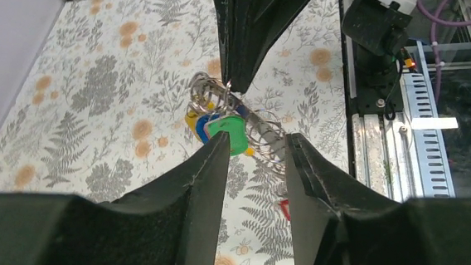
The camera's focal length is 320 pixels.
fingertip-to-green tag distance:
0.040 m
